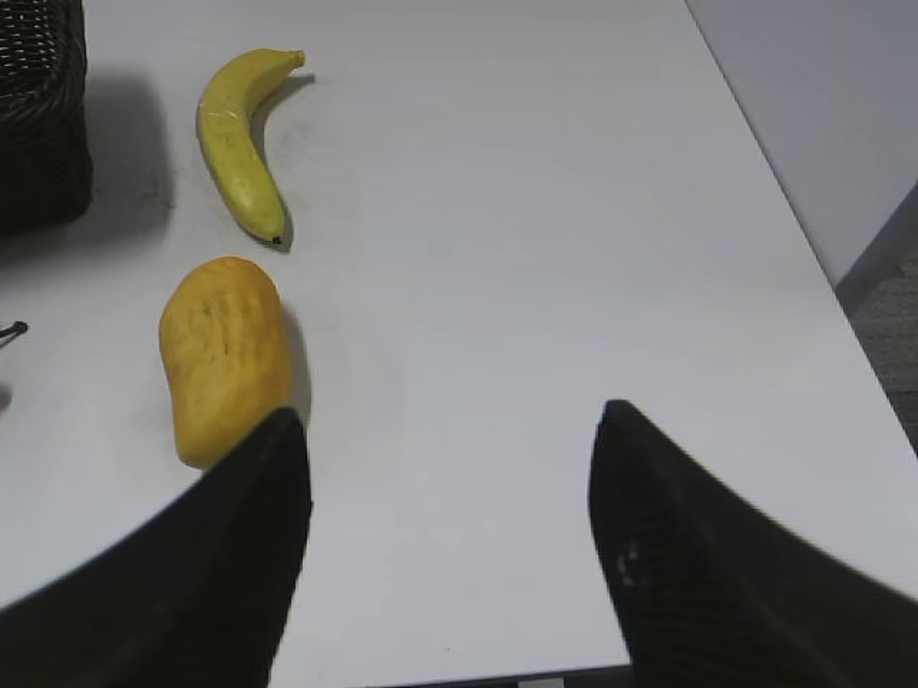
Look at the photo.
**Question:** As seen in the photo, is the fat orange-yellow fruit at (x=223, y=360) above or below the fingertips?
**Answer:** above

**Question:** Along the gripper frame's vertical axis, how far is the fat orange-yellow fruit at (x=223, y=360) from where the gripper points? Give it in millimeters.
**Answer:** down by 82 mm

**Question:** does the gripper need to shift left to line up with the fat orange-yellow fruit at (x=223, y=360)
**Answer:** yes

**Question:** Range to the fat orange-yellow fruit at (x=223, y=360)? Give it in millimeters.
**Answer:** 331 mm

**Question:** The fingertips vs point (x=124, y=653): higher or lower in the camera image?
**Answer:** higher

